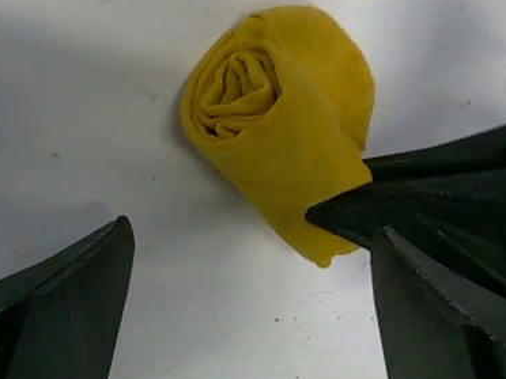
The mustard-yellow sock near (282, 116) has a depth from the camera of 16.3 cm.
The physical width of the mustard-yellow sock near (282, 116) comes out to 6.9 cm.
